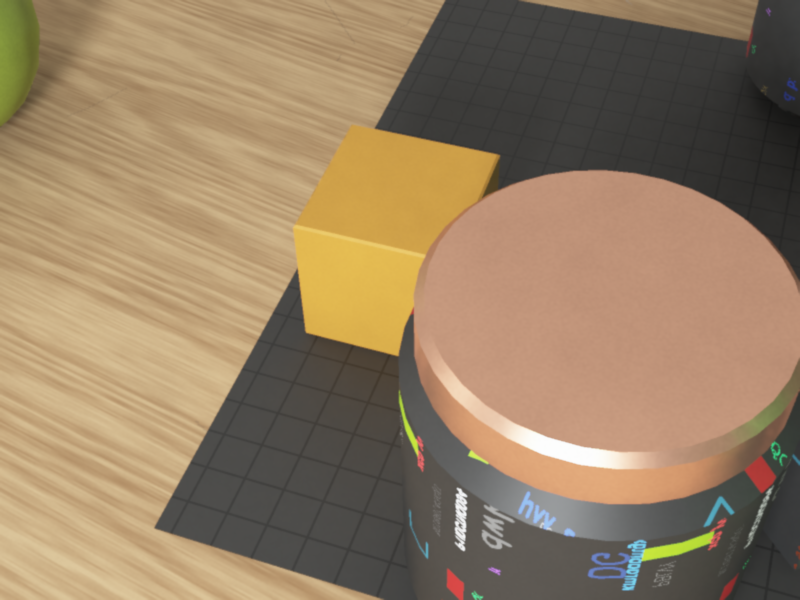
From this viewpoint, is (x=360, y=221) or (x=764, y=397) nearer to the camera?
(x=764, y=397)

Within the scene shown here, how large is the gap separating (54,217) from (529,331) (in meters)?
0.212

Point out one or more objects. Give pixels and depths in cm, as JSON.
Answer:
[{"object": "jar", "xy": [595, 394], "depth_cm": 20.3}]

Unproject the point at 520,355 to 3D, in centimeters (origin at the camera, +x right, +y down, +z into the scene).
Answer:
(2.2, 1.0, 20.9)

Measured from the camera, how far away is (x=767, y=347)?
209mm

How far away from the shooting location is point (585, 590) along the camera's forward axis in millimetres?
220

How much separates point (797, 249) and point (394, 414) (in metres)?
0.137

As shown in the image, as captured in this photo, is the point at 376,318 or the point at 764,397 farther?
the point at 376,318

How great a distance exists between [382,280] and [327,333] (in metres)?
0.033

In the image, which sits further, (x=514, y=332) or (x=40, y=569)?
(x=40, y=569)

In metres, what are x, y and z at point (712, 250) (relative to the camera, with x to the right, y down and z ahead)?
(0.061, -0.010, 0.225)

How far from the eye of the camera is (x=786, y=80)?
385 millimetres

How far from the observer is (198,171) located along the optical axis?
386 millimetres

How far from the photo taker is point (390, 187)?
1.029ft

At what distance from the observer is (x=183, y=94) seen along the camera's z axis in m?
0.413

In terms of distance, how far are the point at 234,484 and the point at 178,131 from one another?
14.7cm

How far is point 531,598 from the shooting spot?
0.228 metres

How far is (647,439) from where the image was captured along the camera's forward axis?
196mm
